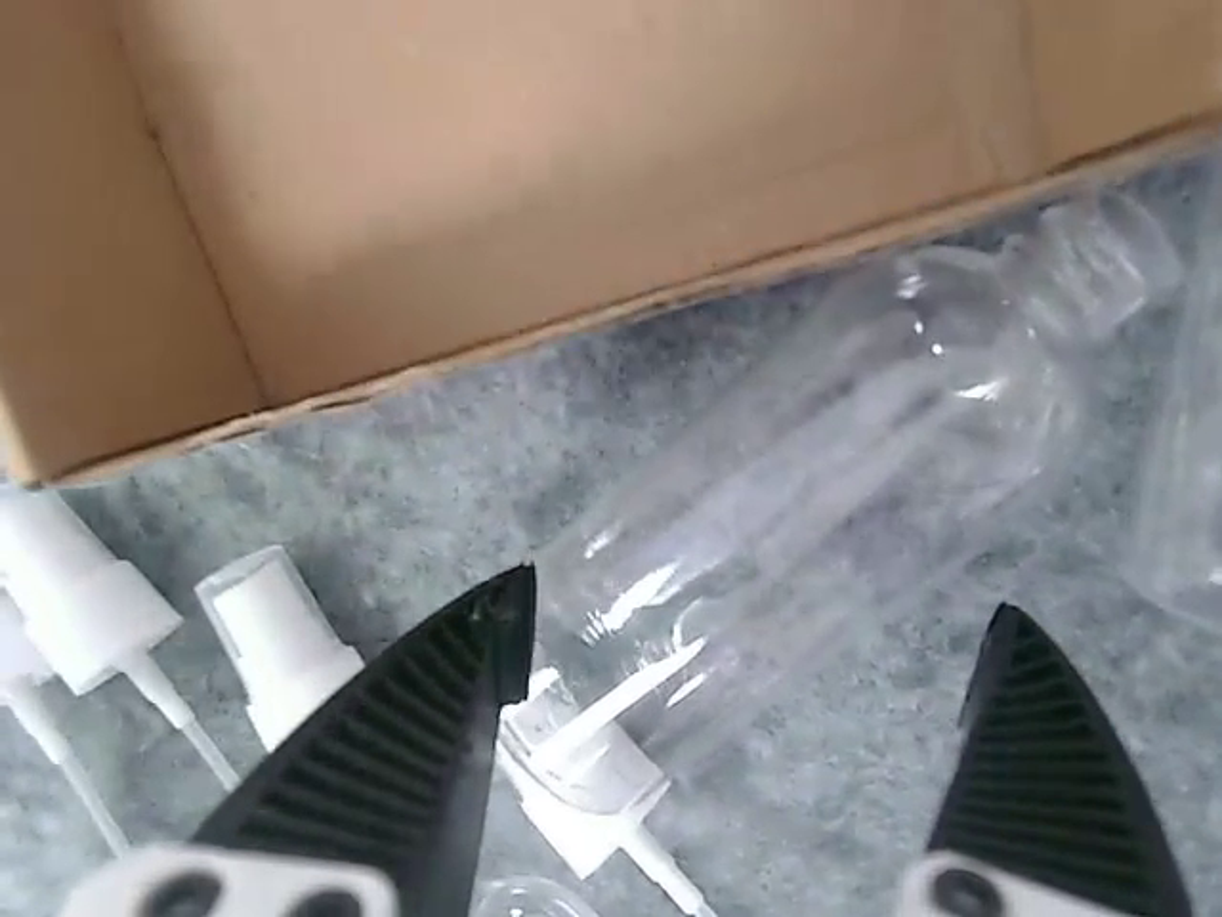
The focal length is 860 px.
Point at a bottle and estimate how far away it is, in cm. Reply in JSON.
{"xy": [854, 469], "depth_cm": 14.8}
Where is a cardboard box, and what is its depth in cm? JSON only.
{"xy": [281, 209], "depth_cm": 17.8}
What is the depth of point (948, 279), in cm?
13.9
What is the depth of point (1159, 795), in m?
0.150
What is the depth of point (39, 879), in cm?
21.3
